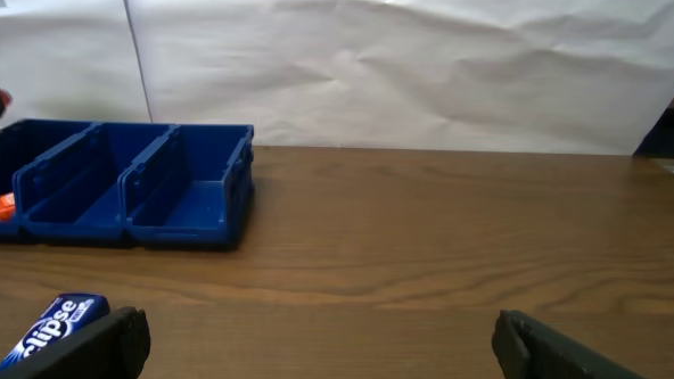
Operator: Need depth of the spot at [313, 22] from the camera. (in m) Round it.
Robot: 0.53 m
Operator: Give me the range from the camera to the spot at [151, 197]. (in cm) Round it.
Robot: 39 cm
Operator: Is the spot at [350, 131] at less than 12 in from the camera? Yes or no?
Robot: No
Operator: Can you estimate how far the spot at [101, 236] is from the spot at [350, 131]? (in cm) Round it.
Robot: 38 cm
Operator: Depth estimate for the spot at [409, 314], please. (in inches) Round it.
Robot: 13 in
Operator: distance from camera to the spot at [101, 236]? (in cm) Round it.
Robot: 36 cm
